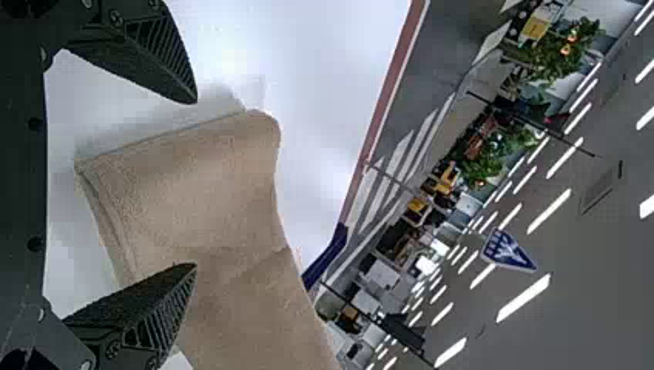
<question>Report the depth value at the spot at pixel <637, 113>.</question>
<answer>548.1 cm</answer>
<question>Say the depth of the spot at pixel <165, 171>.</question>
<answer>27.6 cm</answer>
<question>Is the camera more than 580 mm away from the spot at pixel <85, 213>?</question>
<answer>no</answer>
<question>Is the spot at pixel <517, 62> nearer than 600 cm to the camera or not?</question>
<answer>no</answer>
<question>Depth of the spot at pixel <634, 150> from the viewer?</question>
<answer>469.0 cm</answer>
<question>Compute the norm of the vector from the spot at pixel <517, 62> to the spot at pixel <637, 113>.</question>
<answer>268.3 cm</answer>
